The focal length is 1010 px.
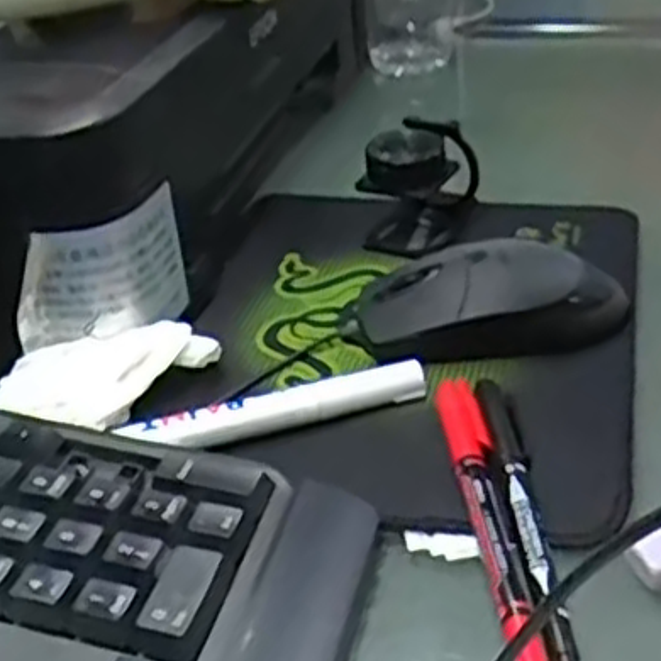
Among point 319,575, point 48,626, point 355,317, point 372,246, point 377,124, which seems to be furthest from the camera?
point 377,124

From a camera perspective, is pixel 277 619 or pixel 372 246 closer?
pixel 277 619

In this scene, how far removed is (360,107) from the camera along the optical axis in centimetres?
76.4

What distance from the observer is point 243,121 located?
0.518 m

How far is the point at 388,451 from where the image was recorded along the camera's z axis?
37.7 cm

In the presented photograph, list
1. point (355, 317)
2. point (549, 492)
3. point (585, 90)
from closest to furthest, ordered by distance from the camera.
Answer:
point (549, 492) → point (355, 317) → point (585, 90)

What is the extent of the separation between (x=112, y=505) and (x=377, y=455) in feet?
0.338

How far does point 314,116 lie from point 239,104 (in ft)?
0.533

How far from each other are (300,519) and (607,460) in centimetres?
11.7

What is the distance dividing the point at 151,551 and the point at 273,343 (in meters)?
0.163

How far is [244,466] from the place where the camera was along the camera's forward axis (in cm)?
33.7

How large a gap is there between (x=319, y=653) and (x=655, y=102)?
691 mm

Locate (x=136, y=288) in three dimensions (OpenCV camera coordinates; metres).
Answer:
(-0.080, -0.017, 0.418)

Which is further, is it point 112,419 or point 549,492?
point 112,419

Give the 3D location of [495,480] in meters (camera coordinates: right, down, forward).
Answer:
(0.056, 0.051, 0.347)

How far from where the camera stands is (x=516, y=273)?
42.1cm

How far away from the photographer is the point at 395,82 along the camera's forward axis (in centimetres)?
75.3

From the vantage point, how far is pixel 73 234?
391 millimetres

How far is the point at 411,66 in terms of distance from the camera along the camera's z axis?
75.0cm

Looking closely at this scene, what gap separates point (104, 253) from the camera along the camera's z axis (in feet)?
1.310

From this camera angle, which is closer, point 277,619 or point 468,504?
point 277,619

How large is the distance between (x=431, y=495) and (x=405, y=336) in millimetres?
90

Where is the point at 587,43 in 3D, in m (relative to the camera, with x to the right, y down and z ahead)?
(0.223, -0.250, 0.867)
